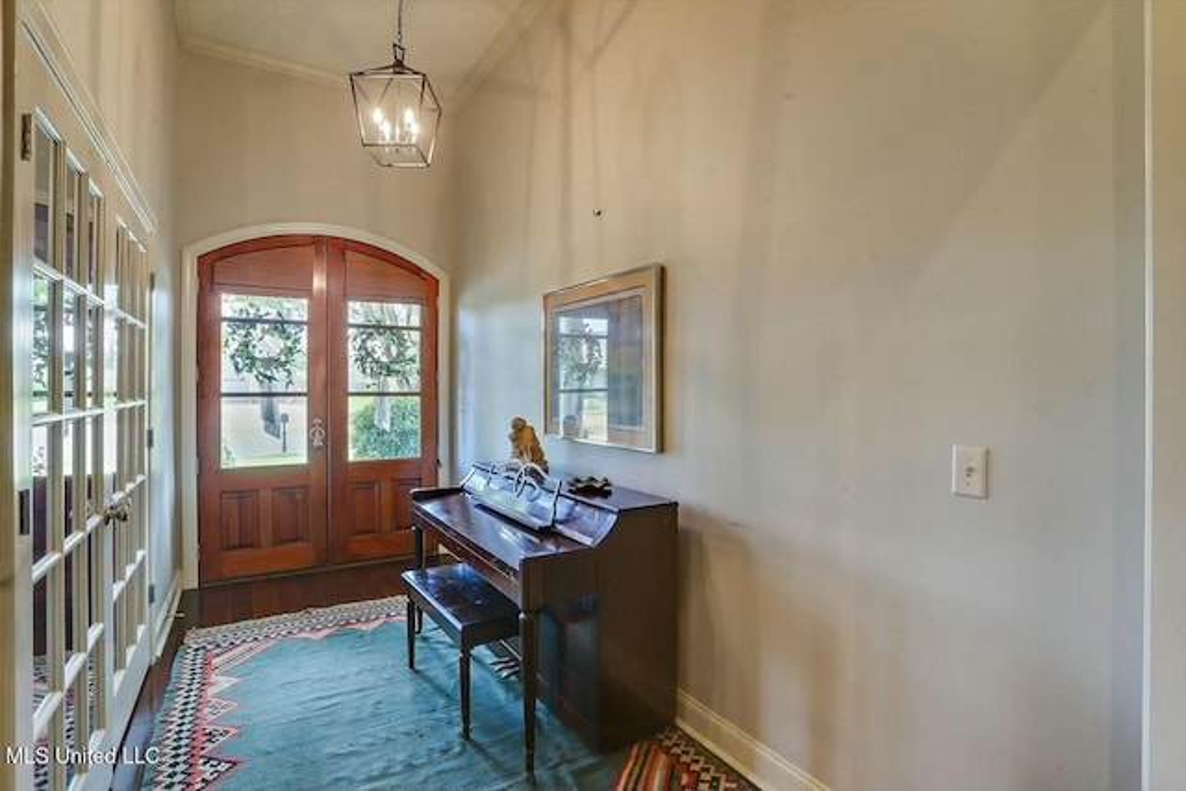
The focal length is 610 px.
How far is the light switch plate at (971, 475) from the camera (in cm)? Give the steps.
Endpoints: (969, 445), (969, 497)
Actual size: about 12.9 cm
Size in the image = 497 - 445 = 52 px
Depth = focal length * actual size / size in the image = 610 * 12.9 / 52 = 151.3 cm
